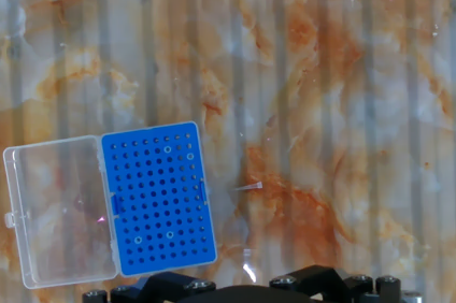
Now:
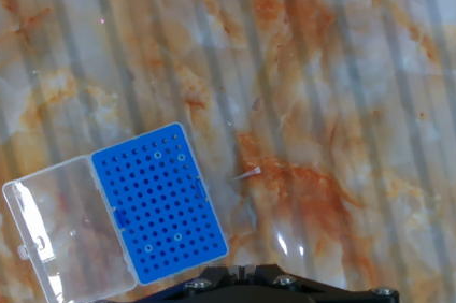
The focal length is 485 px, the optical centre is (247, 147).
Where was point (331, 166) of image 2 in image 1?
[331, 195]
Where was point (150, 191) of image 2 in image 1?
[151, 184]
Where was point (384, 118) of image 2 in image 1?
[390, 160]
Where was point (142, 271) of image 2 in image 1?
[126, 262]
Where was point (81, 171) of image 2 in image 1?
[85, 151]
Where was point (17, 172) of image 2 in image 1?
[22, 139]
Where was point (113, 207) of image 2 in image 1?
[111, 192]
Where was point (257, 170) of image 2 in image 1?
[259, 185]
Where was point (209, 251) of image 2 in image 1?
[197, 255]
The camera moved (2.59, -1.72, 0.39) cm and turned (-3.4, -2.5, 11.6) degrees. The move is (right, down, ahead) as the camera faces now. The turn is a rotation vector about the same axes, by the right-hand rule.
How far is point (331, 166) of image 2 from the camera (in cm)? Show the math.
Match in image 1: (331, 195)
Lens distortion: small
With the camera's turn undone = (331, 195) rotated by (3.4, 2.5, -11.6) degrees = (358, 146)
Disparity in x = 358 - 331 = 27 px
Pixels from centre = 358 - 247 = 111 px
Depth = (focal length × move right - pixels from centre × move ahead) / disparity = (485 × 2.59 - 111 × 0.39) / 27 = (1256.15 - 43.29) / 27 = 1212.86 / 27 = 44.9 cm
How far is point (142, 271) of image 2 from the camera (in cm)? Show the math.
Match in image 1: (126, 262)
Lens distortion: small
With the camera's turn undone = (126, 262) rotated by (3.4, 2.5, -11.6) degrees = (172, 251)
Disparity in x = 172 - 142 = 30 px
Pixels from centre = 172 - 247 = -75 px
Depth = (focal length × move right - pixels from centre × move ahead) / disparity = (485 × 2.59 - (-75) × 0.39) / 30 = (1256.15 - (-29.25)) / 30 = 1285.4 / 30 = 42.8 cm
